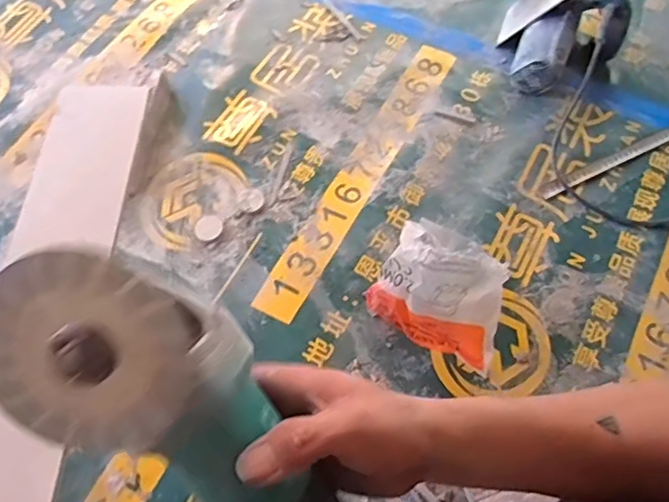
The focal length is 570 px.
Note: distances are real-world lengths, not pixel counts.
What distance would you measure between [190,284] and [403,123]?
418mm

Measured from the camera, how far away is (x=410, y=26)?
1.003m

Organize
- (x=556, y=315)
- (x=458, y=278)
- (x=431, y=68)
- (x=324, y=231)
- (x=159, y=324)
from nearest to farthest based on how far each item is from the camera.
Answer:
(x=159, y=324) → (x=458, y=278) → (x=556, y=315) → (x=324, y=231) → (x=431, y=68)

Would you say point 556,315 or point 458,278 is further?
point 556,315

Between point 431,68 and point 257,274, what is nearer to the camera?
point 257,274

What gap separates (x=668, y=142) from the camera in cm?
87.0

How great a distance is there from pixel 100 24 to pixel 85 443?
99.2cm

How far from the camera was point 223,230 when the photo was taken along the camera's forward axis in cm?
86.7

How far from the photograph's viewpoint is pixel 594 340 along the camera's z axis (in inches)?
29.41

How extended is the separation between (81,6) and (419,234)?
827 millimetres

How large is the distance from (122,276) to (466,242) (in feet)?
1.995

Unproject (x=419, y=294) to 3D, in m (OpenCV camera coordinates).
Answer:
(0.104, 0.053, 0.682)

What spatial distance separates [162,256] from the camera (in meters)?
0.857

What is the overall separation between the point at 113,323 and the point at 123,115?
439mm

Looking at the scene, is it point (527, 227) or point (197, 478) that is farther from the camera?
point (527, 227)

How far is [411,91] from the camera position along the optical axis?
953 mm

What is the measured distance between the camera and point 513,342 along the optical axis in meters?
0.758

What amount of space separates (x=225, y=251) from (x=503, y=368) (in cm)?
43.1

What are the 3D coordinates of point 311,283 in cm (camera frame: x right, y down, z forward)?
(-3.1, 4.7, 81.6)

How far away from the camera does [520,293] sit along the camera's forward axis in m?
0.787

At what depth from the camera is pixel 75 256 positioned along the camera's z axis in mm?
256

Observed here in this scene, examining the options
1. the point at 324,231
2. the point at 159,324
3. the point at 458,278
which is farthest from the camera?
the point at 324,231

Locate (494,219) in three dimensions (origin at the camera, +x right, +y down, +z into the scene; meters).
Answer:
(0.240, -0.048, 0.834)
